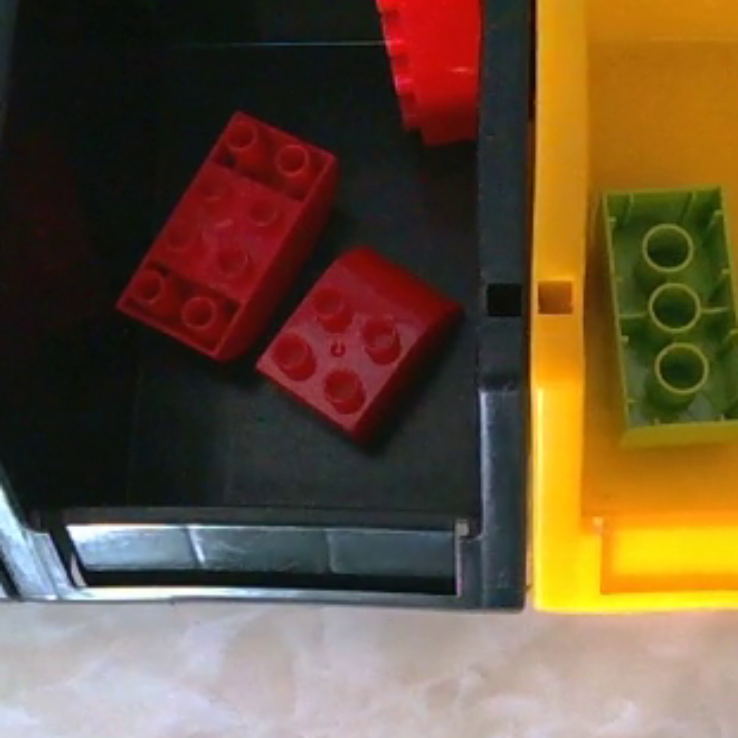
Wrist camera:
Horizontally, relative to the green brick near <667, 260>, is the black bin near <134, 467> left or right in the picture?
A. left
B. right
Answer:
A.
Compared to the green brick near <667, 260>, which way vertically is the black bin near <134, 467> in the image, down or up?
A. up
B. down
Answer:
B.
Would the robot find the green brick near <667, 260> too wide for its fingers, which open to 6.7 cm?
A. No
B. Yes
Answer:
A.
